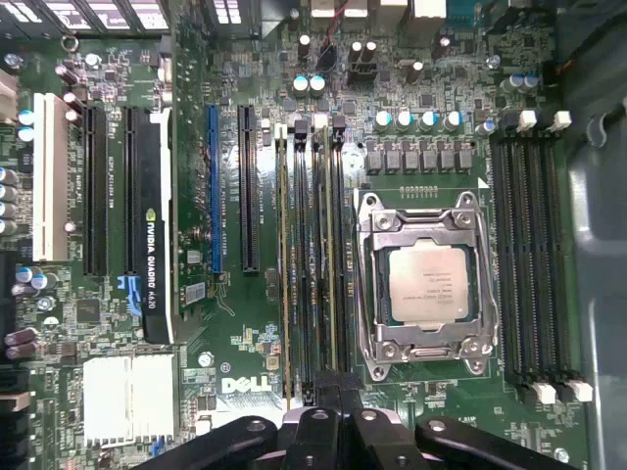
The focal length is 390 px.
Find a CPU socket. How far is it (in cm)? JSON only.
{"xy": [423, 286], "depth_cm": 21.0}
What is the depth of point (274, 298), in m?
0.21
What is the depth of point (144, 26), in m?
0.21
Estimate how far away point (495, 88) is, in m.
0.23
